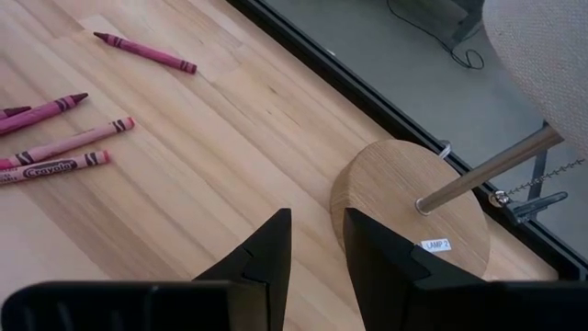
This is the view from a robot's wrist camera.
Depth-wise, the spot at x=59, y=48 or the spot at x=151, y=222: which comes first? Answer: That's the spot at x=151, y=222.
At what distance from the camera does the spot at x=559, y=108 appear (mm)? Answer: About 117mm from the camera.
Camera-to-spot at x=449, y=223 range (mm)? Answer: I'd estimate 242mm.
